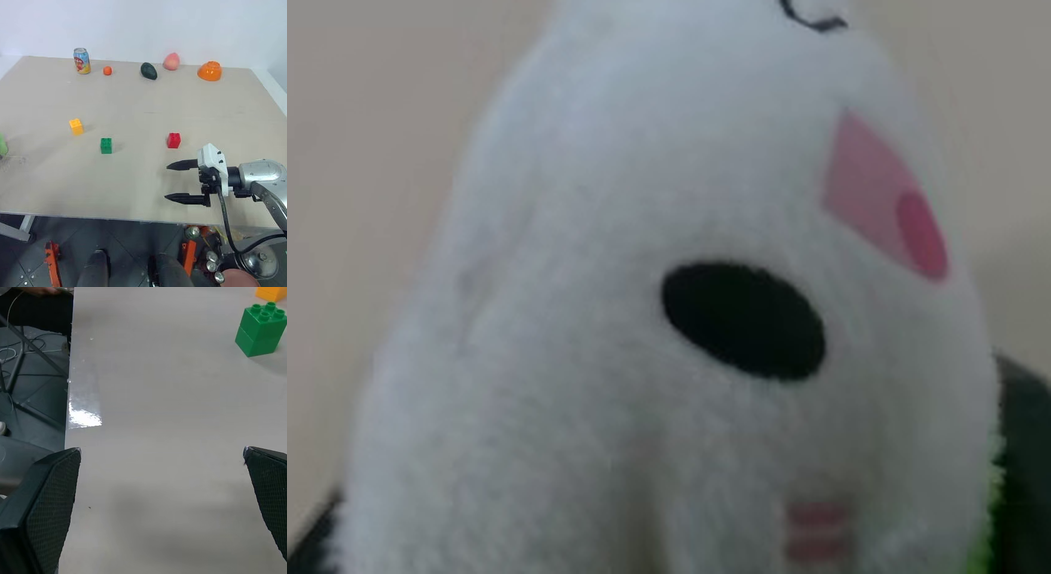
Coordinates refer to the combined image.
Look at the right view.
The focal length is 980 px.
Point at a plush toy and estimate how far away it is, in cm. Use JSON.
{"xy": [676, 428], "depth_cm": 5.8}
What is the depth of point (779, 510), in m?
0.059
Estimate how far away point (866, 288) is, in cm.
6.3
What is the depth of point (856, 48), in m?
0.079
